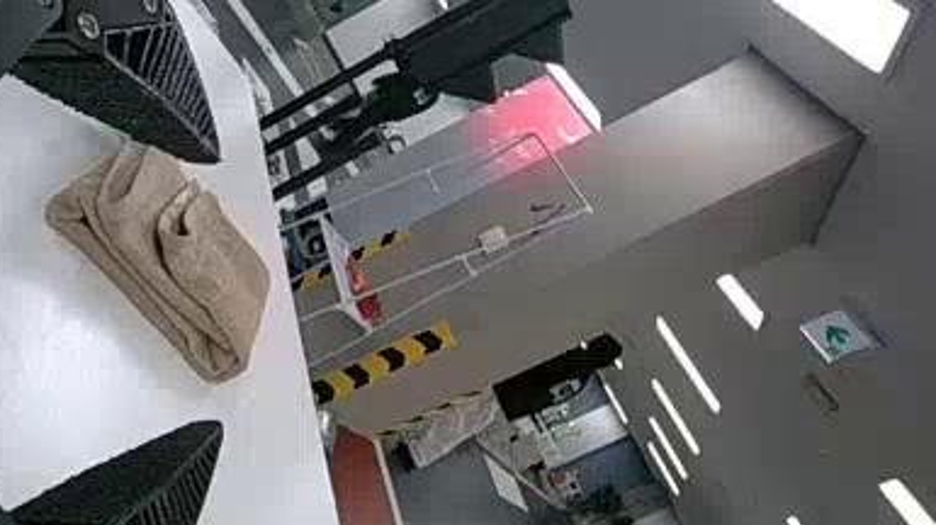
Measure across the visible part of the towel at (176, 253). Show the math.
Physical span ≈ 20.5 cm
Edge pixels: (95, 171), (255, 334)
Apparent span = √((255 − 95)² + (334 − 171)²) = 228 px
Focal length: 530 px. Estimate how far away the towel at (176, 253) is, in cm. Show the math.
Depth = focal length × physical span ÷ apparent span = 530 × 20.5 ÷ 228 = 47.7 cm
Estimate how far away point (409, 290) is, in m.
2.565
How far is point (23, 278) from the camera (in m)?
0.367
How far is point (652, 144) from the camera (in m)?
2.478
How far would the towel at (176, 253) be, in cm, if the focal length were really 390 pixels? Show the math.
Depth = focal length × physical span ÷ apparent span = 390 × 20.5 ÷ 228 = 35.1 cm
